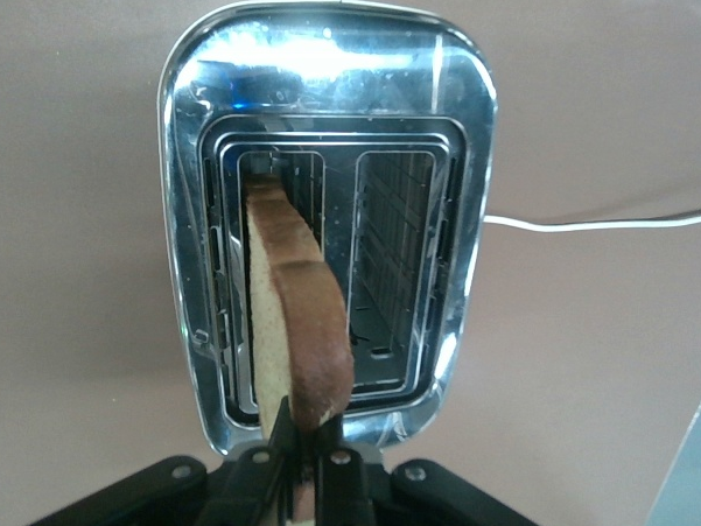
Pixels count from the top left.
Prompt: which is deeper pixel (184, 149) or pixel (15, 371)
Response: Pixel (15, 371)

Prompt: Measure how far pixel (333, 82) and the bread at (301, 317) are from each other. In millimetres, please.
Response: 102 mm

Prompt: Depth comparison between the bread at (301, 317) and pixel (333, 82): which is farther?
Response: Pixel (333, 82)

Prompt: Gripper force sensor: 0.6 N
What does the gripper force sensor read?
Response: 0.6 N

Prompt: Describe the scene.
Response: A black gripper holds a slice of bread over a shiny two-slot toaster, with the slice partly in the left slot. The right slot is empty. The toaster sits on a plain brownish surface, and a white cord runs off to the right.

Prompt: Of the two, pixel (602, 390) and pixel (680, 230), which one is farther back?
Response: Pixel (602, 390)

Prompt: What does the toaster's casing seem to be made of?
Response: Shiny, polished metal

